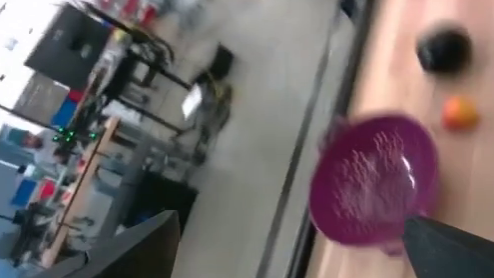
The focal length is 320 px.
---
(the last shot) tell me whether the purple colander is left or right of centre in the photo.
right
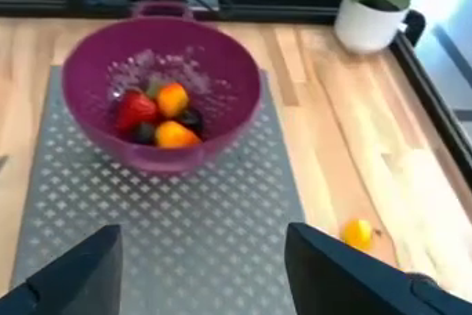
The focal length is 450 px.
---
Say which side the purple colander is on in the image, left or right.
left
